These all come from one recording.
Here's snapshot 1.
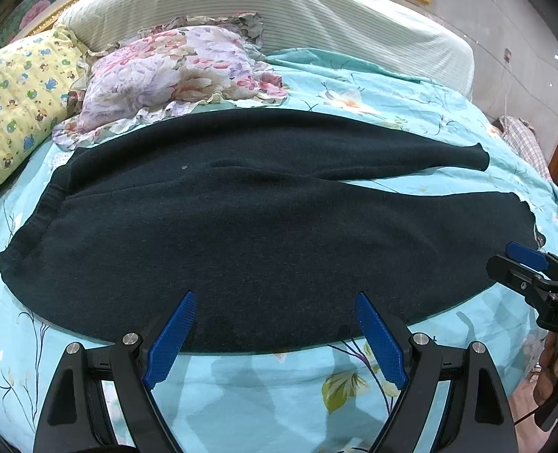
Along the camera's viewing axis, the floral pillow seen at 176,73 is 12.6 inches out.
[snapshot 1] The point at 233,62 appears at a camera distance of 14.1 inches.
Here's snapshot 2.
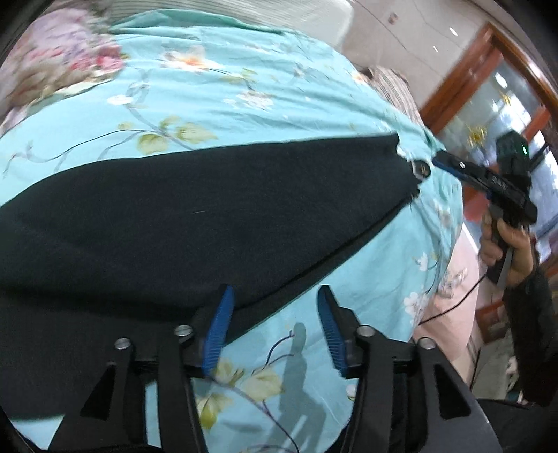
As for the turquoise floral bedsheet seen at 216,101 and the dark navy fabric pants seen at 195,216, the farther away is the turquoise floral bedsheet.
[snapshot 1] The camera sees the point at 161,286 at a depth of 5.3 inches.
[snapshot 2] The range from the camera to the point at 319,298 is 4.3 inches.
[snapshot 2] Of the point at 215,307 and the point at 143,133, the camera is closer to the point at 215,307.
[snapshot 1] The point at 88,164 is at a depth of 8.0 inches.
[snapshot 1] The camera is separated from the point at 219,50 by 13.8 inches.
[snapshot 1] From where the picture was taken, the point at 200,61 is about 13.2 inches away.
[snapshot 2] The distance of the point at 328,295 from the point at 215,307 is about 2.1 inches.
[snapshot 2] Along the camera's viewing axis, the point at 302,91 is 11.8 inches out.
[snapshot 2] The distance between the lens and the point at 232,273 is 5.2 inches.
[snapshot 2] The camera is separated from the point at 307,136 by 9.2 inches.
